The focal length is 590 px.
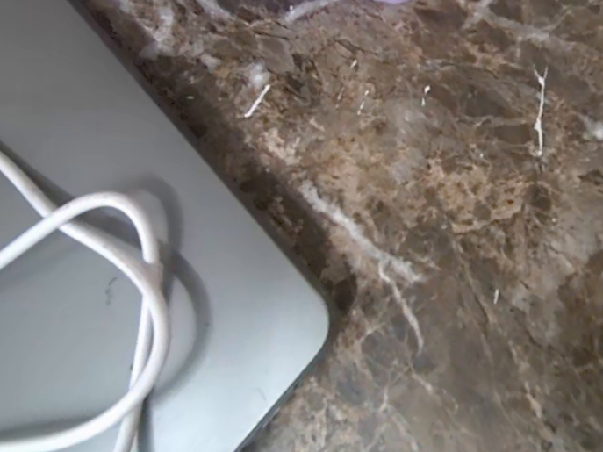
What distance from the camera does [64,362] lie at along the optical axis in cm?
20.4

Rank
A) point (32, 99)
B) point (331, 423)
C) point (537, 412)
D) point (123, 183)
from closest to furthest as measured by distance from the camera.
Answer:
point (537, 412) → point (331, 423) → point (123, 183) → point (32, 99)

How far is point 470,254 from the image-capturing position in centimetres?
16.6

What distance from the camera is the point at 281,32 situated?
0.668 ft

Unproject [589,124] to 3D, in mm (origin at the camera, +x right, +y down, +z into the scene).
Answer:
(83, -27, 154)

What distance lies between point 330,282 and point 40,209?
0.306 ft

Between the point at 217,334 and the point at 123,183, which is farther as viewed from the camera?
the point at 123,183

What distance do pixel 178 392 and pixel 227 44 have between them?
0.344ft

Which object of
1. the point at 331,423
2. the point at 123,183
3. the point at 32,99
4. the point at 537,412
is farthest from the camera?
the point at 32,99

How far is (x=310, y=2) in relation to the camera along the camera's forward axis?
0.657ft

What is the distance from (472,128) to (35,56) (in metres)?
0.152

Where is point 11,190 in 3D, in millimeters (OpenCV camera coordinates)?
(-88, -12, 222)

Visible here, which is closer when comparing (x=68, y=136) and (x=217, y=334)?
(x=217, y=334)

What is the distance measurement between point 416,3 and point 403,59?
1.8cm

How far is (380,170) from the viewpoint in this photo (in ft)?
0.595

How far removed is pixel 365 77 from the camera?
18.8cm

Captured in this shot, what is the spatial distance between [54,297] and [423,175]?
0.117 m

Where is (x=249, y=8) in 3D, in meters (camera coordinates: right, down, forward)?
(-0.016, -0.071, 0.210)

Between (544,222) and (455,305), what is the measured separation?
0.034 metres

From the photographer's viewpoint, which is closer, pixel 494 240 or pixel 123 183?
pixel 494 240

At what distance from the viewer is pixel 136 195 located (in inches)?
7.95

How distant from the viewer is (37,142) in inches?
8.71

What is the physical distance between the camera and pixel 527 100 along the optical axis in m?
0.163
